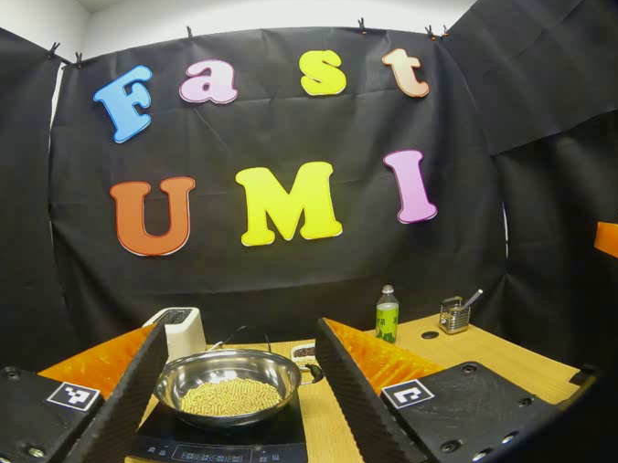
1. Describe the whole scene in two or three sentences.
A gripper with orange and black fingers reaches toward a wooden table in front of a black cloth backdrop decorated with large colourful letters. On the table are a metal pan holding small yellowish pieces on a black cooktop, a white appliance, a bottle and a wire holder.
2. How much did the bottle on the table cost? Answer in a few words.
Can't tell from the photo.
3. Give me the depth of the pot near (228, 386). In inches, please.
approx. 20.1 inches
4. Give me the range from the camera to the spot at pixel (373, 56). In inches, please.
approx. 40.4 inches
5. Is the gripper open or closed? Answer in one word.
Open
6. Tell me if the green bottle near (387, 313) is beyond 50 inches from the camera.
no
